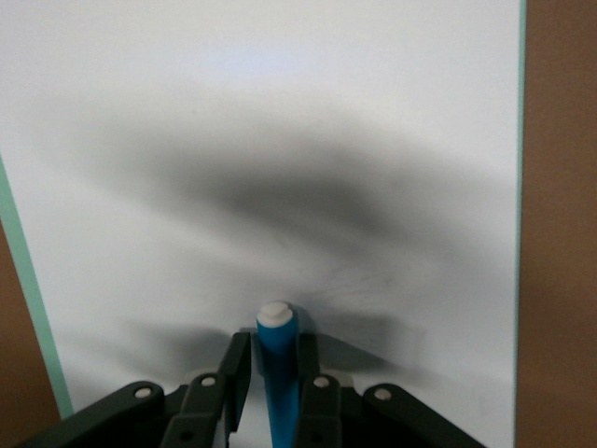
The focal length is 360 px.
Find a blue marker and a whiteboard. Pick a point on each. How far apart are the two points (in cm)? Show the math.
Blue marker: at (277, 363), depth ≈ 15.2 cm
Whiteboard: at (281, 139), depth ≈ 14.5 cm
Gap across the image ≈ 9.3 cm
Depth gap = 15.2 − 14.5 = 0.7 cm
Distance = √(gap across the image² + depth gap²) = √(9.3² + 0.7²) = 9.3 cm
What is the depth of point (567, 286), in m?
0.153
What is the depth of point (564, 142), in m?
0.141
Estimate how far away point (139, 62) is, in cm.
14.2
